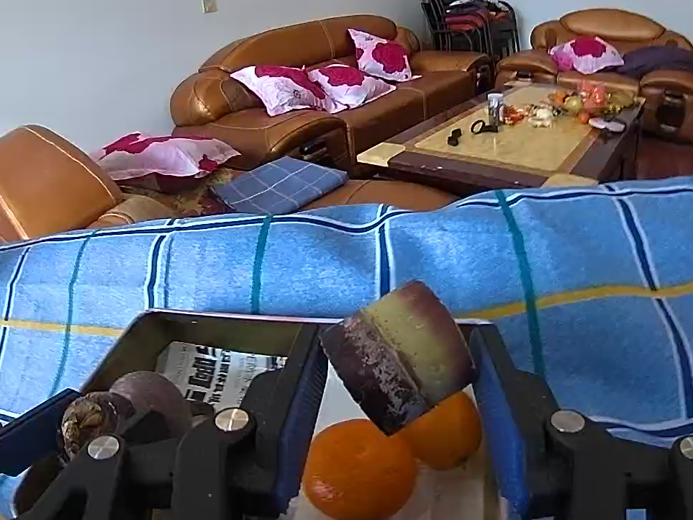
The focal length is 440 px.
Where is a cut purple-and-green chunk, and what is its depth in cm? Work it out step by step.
Location: (398, 359)
Endpoints: (347, 389), (454, 321)
Apparent size = sqrt((454 - 347)^2 + (389 - 321)^2) = 127 px
Actual size: about 3.2 cm
Distance = focal length * actual size / apparent size = 440 * 3.2 / 127 = 11.1 cm
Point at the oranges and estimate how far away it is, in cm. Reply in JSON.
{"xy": [360, 471], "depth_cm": 14.7}
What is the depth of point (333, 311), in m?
0.238
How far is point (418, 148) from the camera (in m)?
1.475
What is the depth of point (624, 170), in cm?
162.9
